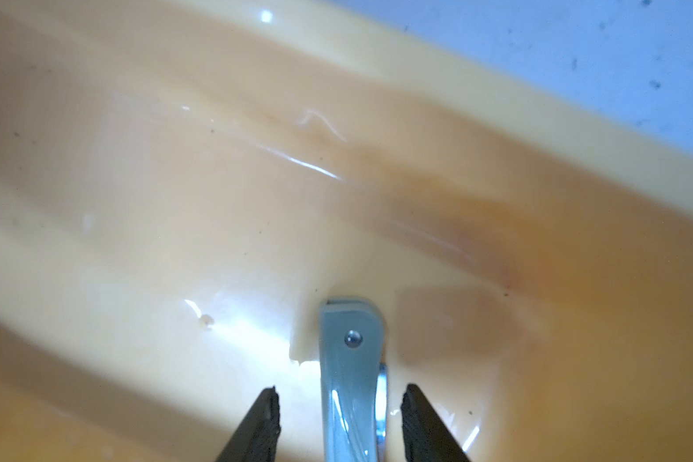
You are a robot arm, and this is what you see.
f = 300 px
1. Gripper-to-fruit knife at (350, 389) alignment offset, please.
4 mm to the right, 2 mm up
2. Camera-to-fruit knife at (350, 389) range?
98 mm
